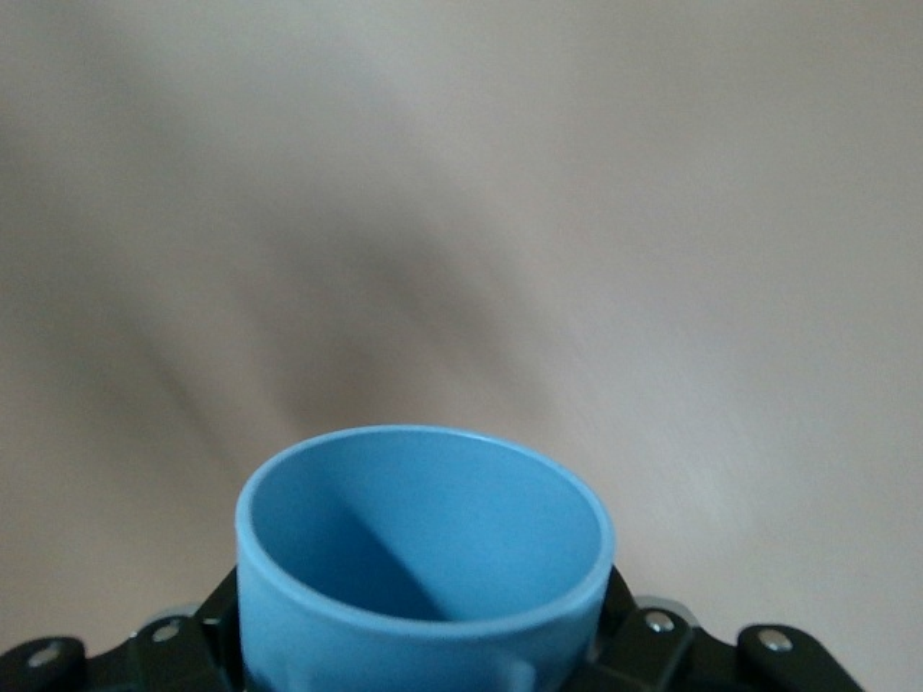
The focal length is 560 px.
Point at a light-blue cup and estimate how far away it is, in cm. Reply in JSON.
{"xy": [414, 555], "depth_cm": 15.4}
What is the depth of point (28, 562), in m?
0.353
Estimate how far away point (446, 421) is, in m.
0.316
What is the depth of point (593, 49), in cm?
29.2
